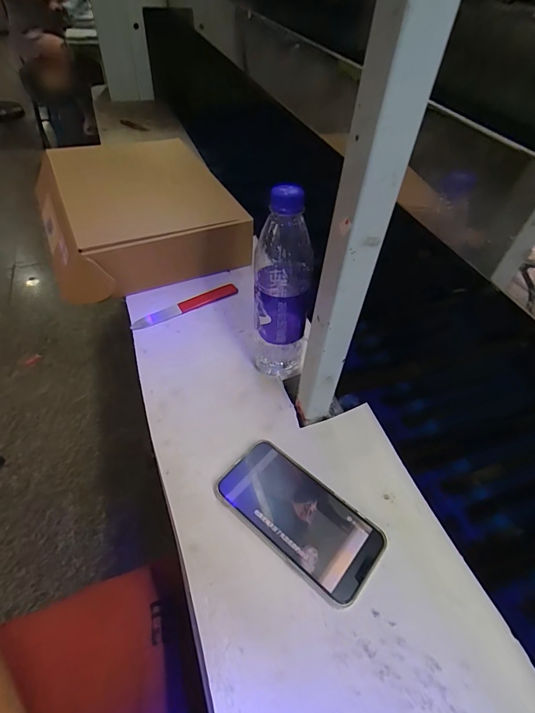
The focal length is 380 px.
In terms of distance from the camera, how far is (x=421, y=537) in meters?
0.38

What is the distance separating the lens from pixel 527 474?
519 mm

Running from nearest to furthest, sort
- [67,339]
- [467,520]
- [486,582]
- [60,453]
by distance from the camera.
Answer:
1. [486,582]
2. [467,520]
3. [60,453]
4. [67,339]

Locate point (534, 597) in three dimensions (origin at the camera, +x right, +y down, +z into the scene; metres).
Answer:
(0.289, 0.260, 0.415)

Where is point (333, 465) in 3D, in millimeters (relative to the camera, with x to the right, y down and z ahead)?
(72, 119, 417)

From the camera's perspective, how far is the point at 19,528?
3.385 ft

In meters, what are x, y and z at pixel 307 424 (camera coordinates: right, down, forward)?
(0.047, 0.080, 0.450)

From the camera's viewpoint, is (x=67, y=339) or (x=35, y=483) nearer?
(x=35, y=483)

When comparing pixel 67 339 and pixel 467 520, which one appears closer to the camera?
pixel 467 520

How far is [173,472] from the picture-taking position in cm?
40.7

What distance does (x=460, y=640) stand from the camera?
0.32 m

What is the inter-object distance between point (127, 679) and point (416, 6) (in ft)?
1.92

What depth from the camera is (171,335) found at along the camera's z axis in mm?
542

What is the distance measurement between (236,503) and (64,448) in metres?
1.03

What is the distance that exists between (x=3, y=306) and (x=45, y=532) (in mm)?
1049

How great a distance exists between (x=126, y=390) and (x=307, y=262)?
1.00 meters

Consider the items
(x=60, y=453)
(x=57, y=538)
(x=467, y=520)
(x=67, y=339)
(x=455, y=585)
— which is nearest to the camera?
(x=455, y=585)

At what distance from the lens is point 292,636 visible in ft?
1.05

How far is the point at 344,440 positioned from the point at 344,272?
0.714ft

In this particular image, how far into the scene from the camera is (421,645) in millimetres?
320

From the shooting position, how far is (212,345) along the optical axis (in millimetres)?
527

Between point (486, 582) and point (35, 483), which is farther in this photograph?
point (35, 483)

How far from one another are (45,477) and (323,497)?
41.22 inches
